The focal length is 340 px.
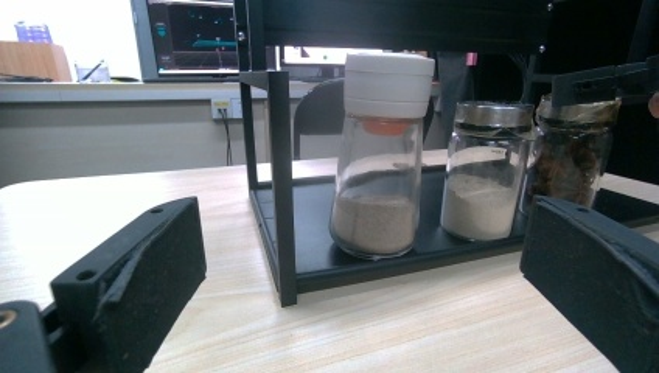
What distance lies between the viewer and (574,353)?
20.7 cm

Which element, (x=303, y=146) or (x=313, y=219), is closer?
(x=313, y=219)

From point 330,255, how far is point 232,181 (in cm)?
31.5

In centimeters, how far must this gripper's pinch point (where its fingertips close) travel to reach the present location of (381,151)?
16.3

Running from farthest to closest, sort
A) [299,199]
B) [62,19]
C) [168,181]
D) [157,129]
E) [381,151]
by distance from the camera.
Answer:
[62,19] → [157,129] → [168,181] → [299,199] → [381,151]

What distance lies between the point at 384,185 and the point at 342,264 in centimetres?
7.4

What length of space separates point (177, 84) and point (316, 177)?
125.2 centimetres

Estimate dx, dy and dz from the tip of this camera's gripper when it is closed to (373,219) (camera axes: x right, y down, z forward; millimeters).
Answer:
(27, 19, 169)

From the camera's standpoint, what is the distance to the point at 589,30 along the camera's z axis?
1.180 m

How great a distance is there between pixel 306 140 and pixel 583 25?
4.030ft

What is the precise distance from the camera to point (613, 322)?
0.067m

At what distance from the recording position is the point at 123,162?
150.3cm

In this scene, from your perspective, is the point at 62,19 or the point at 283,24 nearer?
the point at 283,24

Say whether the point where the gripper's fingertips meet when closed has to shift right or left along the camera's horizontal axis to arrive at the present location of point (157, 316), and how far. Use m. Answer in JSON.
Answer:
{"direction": "left", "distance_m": 0.047}

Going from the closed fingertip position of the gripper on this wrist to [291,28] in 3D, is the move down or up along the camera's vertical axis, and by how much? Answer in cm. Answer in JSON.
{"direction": "up", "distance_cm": 17.9}

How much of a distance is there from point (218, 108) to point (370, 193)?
1465 millimetres

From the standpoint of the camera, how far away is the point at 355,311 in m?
0.247

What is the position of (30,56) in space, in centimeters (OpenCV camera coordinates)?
(-269.0, -118.5, 302.5)

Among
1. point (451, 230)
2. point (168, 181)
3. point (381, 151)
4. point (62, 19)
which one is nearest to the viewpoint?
point (381, 151)

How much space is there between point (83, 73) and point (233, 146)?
0.763m

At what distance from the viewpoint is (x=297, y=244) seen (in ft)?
1.033

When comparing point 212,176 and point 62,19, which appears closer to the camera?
point 212,176

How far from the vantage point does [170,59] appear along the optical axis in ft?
5.920

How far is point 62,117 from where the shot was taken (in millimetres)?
1376

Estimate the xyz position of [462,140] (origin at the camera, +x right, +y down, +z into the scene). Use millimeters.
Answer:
(124, -45, 316)

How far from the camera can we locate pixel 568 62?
126.7cm

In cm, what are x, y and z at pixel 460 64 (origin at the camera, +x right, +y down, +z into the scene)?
(62.7, -59.2, 160.9)
